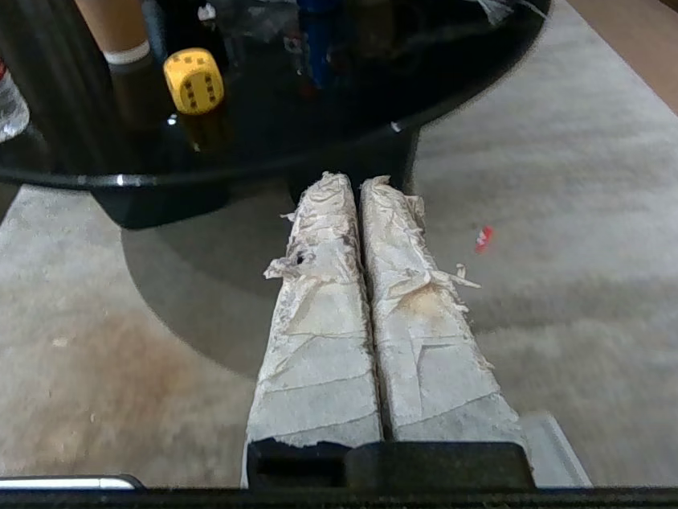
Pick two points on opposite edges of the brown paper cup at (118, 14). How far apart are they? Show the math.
Real size ≈ 6.5 cm
Opposite edges: (86, 21), (140, 10)
Size in pixels = √((140 - 86)² + (21 - 10)²) = 55 px
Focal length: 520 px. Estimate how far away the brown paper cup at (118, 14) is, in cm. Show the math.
Distance from the camera = focal length · real size / size in pixels = 520 · 6.5 / 55 = 61.5 cm
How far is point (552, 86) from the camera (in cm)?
126.3
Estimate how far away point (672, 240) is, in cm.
90.0
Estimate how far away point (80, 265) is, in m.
1.021
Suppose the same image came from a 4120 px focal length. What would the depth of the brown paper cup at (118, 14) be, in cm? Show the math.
Distance from the camera = focal length · real size / size in pixels = 4120 · 6.5 / 55 = 486.9 cm
